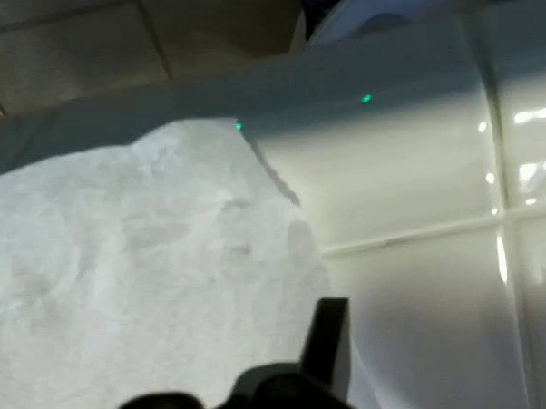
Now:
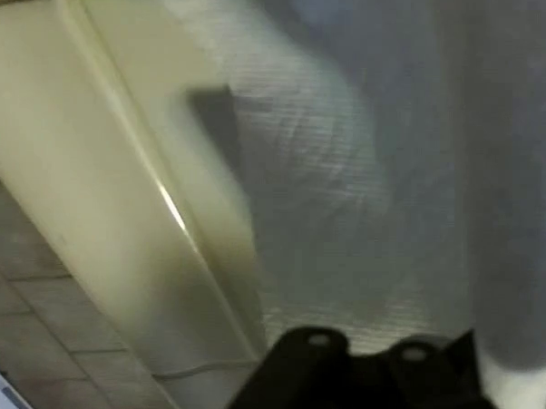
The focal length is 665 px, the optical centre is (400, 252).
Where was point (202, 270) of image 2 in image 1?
out of view
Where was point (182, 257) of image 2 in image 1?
out of view
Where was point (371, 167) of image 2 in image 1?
hidden
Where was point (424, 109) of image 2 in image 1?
hidden
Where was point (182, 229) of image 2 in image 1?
out of view
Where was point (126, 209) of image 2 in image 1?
out of view
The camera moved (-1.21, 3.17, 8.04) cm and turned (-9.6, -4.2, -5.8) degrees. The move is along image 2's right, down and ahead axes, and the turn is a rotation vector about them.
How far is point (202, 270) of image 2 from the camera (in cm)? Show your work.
Match in image 1: out of view, so can't triangulate
Depth ≈ 23.3 cm
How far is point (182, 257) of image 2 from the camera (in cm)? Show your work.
Match in image 1: out of view, so can't triangulate
Depth ≈ 22.9 cm
